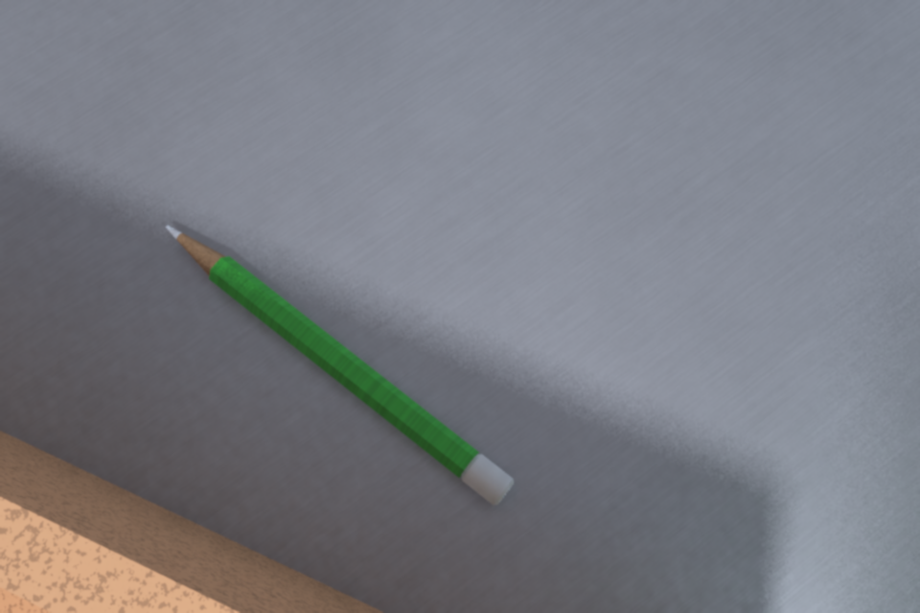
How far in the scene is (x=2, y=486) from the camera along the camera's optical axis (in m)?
0.175

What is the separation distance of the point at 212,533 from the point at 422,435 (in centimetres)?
6.9

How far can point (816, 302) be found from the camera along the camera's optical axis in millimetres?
294

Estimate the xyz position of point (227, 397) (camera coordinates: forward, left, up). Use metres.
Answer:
(0.287, 0.073, -0.029)

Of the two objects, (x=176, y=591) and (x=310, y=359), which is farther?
(x=310, y=359)

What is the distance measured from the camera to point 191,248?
0.961 ft

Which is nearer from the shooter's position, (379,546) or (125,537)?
(125,537)

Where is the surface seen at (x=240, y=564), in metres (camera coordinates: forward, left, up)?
(0.224, 0.054, -0.064)

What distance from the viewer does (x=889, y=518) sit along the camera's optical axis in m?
0.275

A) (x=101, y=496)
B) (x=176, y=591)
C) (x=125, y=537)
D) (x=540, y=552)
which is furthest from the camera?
(x=540, y=552)

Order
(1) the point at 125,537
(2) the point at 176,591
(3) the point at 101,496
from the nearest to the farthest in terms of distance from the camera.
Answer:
(2) the point at 176,591, (1) the point at 125,537, (3) the point at 101,496

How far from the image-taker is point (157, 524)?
0.229 meters

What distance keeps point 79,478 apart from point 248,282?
0.076 m

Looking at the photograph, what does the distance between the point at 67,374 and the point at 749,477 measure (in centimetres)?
21.6

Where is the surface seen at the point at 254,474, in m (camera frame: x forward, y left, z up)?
(0.281, 0.063, -0.052)

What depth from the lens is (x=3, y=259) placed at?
0.301m

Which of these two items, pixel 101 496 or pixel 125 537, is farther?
pixel 101 496

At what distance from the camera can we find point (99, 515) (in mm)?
195

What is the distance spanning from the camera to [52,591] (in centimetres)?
15.7

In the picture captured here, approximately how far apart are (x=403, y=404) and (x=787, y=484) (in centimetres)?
12.0

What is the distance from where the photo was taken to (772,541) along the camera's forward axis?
274mm

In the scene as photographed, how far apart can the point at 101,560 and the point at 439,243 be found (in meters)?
0.166

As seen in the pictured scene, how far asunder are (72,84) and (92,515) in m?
0.185
